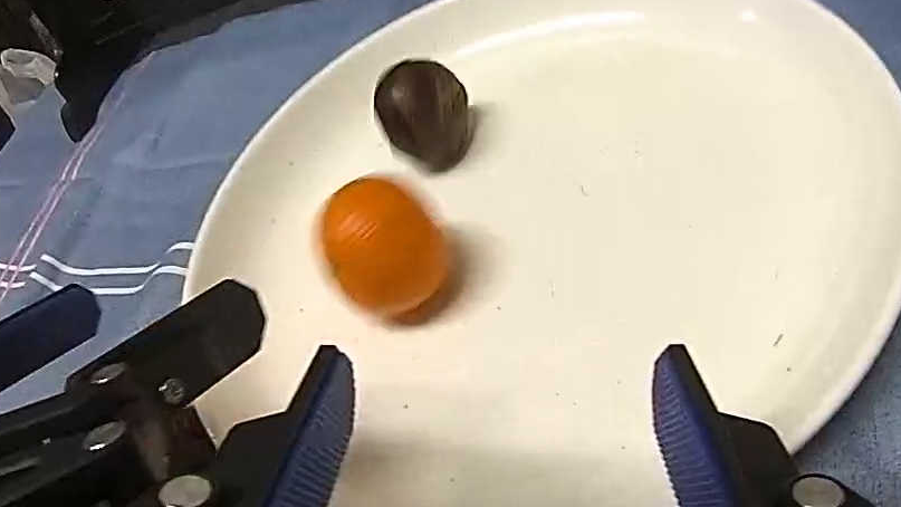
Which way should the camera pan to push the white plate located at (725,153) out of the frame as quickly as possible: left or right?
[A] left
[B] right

A

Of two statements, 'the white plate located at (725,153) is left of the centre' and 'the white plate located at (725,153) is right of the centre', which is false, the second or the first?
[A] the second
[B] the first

B

